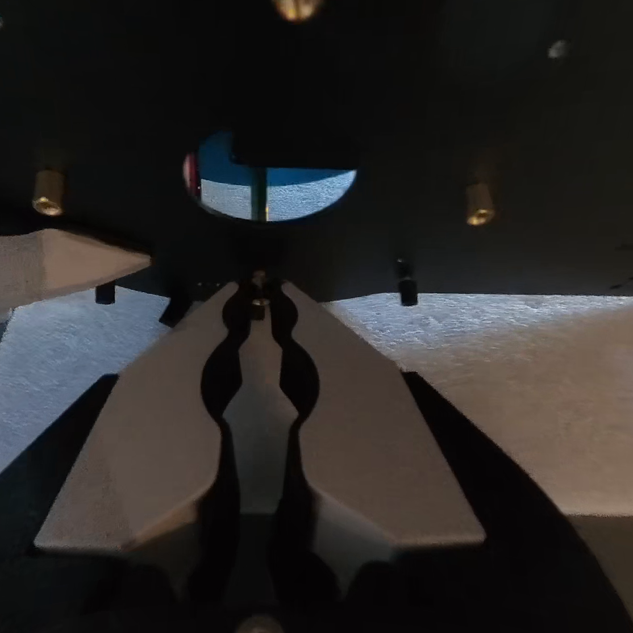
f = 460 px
The distance between the lens and the point at [316, 227] is five inches.
From where the picture was taken, the point at [571, 105] is about four inches away.
The point at [59, 355] appears at a camera distance of six inches.
